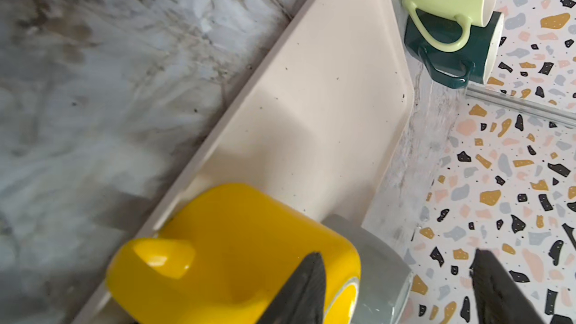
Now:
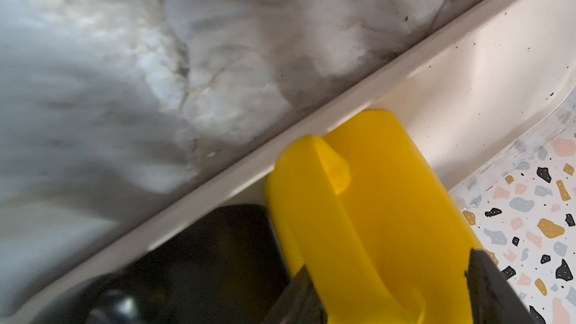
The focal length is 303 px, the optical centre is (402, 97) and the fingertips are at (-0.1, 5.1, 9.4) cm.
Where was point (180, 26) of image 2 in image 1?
out of view
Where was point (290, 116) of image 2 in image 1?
[134, 224]
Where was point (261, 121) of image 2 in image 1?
[106, 240]
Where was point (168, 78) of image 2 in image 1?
out of view
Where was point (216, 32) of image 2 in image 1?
[22, 190]
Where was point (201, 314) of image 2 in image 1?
out of view
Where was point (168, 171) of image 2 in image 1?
[31, 323]
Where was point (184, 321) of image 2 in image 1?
out of view
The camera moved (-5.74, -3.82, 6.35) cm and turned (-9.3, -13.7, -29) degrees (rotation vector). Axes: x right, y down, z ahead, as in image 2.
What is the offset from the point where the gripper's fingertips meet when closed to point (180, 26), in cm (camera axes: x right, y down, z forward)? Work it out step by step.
Same point in image 1: out of view, so can't triangulate
Depth by eye: about 7.6 cm
Right of the camera = (x - centre x) * depth / focal length = (180 - 402) * 7.6 / 303 = -5.6 cm
Down from the camera = (y - centre y) * depth / focal length = (26 - 97) * 7.6 / 303 = -1.8 cm
From the fingertips = (right, down, depth) - fingertips = (-5.6, -1.8, 7.6) - (-0.1, 5.1, 9.4) = (-5.5, -6.9, -1.8) cm
Would closing now pinch that exact spot? no
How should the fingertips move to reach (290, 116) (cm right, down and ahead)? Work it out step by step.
Same point in image 1: (134, 224)
Lens distortion: small, but non-square pixels can throw off triangulation
Depth by eye: about 12.4 cm
Right of the camera = (x - centre x) * depth / focal length = (290 - 402) * 12.4 / 303 = -4.6 cm
Down from the camera = (y - centre y) * depth / focal length = (116 - 97) * 12.4 / 303 = 0.8 cm
From the fingertips = (right, down, depth) - fingertips = (-4.6, 0.8, 12.4) - (-0.1, 5.1, 9.4) = (-4.5, -4.3, 3.0) cm
Would closing now pinch that exact spot? no
